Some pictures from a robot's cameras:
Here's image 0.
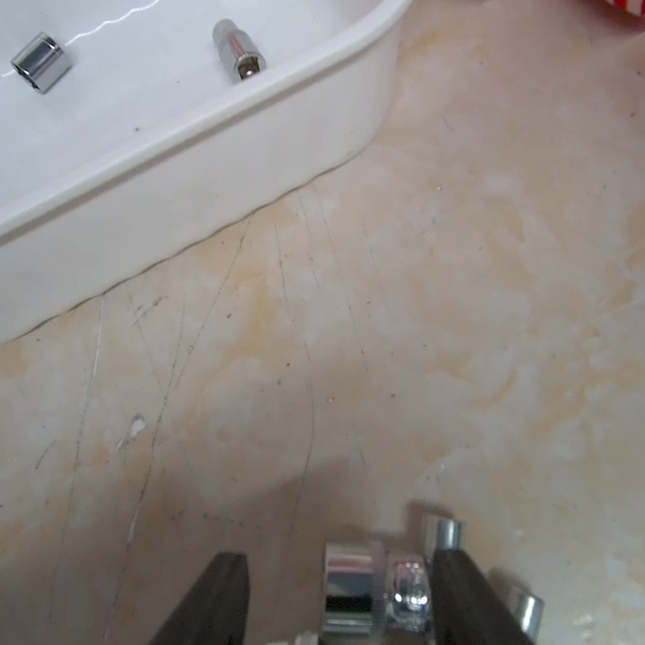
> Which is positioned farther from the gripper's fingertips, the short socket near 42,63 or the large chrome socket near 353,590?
the short socket
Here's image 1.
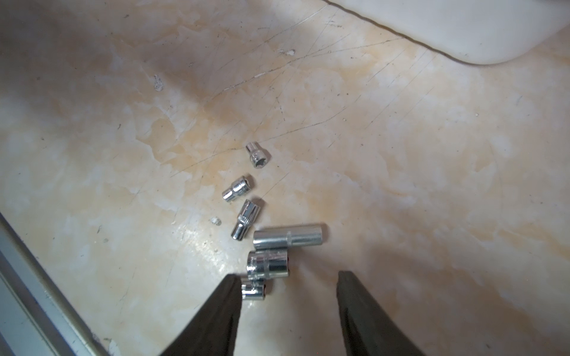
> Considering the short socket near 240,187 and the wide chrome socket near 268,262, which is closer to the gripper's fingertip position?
the wide chrome socket
